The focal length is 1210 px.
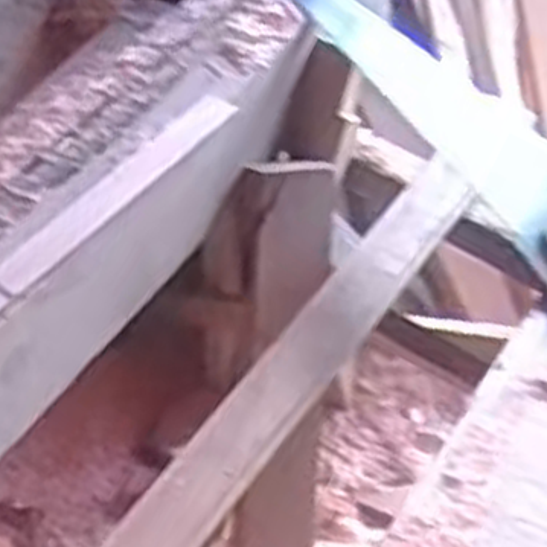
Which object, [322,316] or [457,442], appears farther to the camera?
[322,316]

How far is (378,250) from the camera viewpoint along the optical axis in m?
1.053

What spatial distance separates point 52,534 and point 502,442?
0.800 metres

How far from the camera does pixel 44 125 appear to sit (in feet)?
3.592

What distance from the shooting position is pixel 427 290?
1607mm

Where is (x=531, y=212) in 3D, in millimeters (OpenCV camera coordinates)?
(207, -49, 979)

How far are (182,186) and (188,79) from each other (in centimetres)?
10.0

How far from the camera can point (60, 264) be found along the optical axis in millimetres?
887

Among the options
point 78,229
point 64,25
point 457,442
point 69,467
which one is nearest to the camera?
point 457,442

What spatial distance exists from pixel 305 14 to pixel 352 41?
52mm

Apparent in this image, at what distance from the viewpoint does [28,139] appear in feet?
3.548

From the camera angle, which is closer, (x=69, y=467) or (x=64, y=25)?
(x=64, y=25)

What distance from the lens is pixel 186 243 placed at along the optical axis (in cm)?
104.1

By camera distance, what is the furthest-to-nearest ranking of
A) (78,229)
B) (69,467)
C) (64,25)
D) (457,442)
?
(69,467) > (64,25) > (78,229) > (457,442)

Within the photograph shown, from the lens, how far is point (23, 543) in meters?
1.455

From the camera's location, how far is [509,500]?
787mm

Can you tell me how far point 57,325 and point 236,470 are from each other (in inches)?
6.79

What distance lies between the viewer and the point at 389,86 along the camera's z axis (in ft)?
3.507

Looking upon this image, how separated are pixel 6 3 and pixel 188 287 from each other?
0.456 metres

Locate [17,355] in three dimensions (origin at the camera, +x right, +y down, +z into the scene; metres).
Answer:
(-0.184, 0.059, 0.873)

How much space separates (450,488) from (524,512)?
0.050 meters

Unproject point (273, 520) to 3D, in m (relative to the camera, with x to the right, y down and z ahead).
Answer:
(0.000, 0.243, 1.194)
